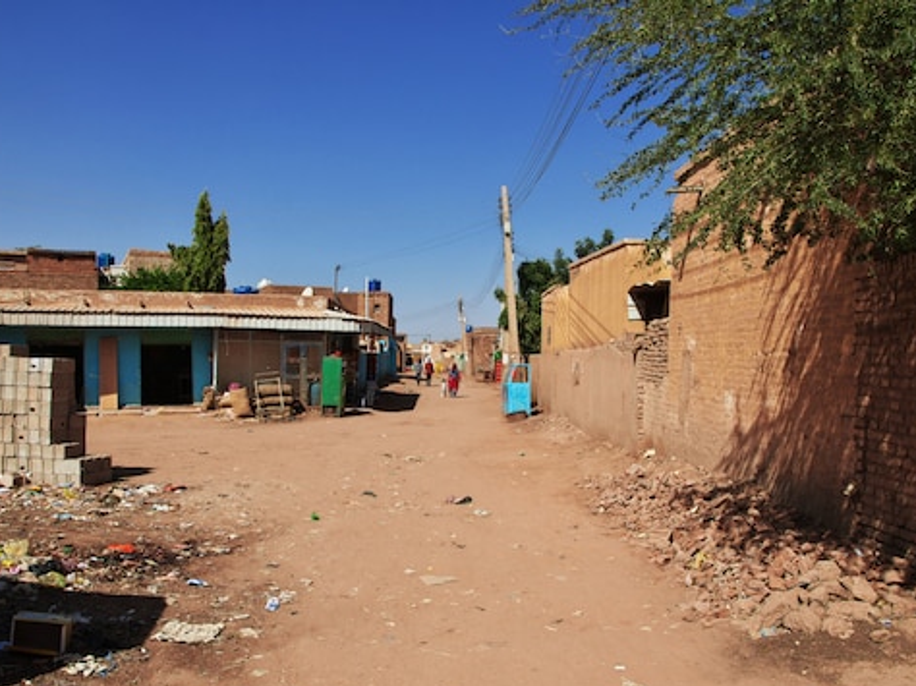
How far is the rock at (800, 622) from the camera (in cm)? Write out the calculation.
Endpoints: (782, 618), (822, 623)
Real size ≈ 27.2 cm
Apparent size = sqrt((822 - 782)^2 + (623 - 618)^2) = 40 px
Focal length ≈ 780 px
Depth = focal length * real size / apparent size = 780 * 27.2 / 40 = 530.4 cm
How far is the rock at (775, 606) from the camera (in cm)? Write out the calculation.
Endpoints: (795, 590), (760, 627)
Real size ≈ 36.3 cm
Apparent size = sqrt((795 - 760)^2 + (627 - 590)^2) = 51 px
Depth = focal length * real size / apparent size = 780 * 36.3 / 51 = 555.2 cm
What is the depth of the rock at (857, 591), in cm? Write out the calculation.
Endpoints: (851, 576), (870, 604)
Real size ≈ 24.1 cm
Apparent size = sqrt((870 - 851)^2 + (604 - 576)^2) = 34 px
Depth = focal length * real size / apparent size = 780 * 24.1 / 34 = 552.9 cm
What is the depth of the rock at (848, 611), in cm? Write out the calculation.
Endpoints: (828, 608), (874, 612)
Real size ≈ 31.6 cm
Apparent size = sqrt((874 - 828)^2 + (612 - 608)^2) = 46 px
Depth = focal length * real size / apparent size = 780 * 31.6 / 46 = 535.8 cm
